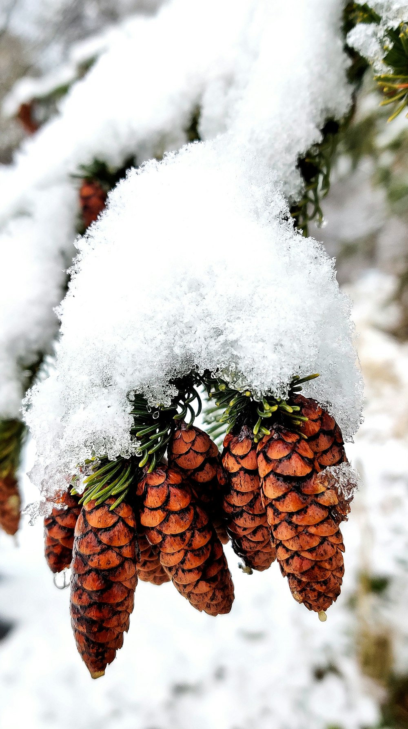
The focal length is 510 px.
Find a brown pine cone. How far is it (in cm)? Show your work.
Pixel: (301, 519)
Endpoints: (278, 426), (324, 609)
Span in pixels = sqrt((324 - 278)^2 + (609 - 426)^2) = 189 px
Actual span: about 4.6 cm
Depth = focal length * actual span / span in pixels = 510 * 4.6 / 189 = 12.4 cm
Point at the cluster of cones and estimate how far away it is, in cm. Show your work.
Pixel: (204, 522)
Endpoints: (71, 583), (344, 461)
Span in pixels = sqrt((344 - 71)^2 + (583 - 461)^2) = 299 px
Actual span: about 7.8 cm
Depth = focal length * actual span / span in pixels = 510 * 7.8 / 299 = 13.3 cm
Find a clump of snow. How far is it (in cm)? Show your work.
Pixel: (189, 303)
Endpoints: (26, 417), (297, 233)
Span in pixels = sqrt((297 - 26)^2 + (417 - 233)^2) = 328 px
Actual span: about 8.8 cm
Depth = focal length * actual span / span in pixels = 510 * 8.8 / 328 = 13.7 cm
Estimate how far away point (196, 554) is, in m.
0.135
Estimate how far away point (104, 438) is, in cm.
13.4
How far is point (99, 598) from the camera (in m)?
0.128
